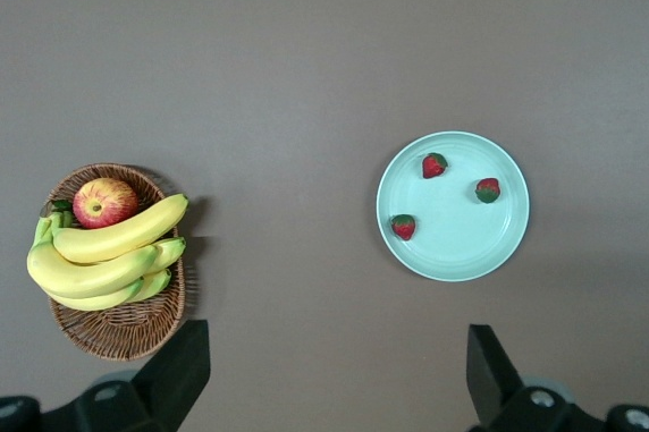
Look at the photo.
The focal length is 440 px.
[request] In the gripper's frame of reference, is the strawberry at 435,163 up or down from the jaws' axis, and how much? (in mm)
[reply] Up by 51 mm.
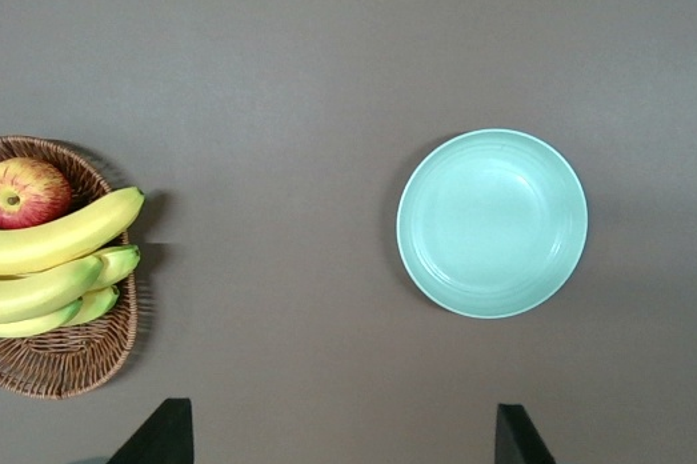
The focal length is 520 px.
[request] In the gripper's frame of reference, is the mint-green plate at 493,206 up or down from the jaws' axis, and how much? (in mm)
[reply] Up by 62 mm.
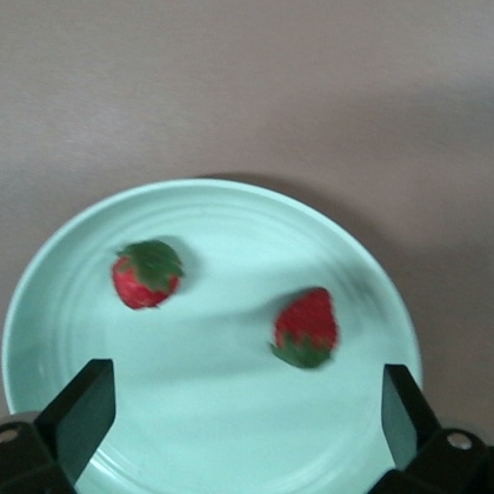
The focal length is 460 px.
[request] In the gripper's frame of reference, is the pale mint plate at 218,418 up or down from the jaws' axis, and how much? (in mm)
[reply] Down by 52 mm.
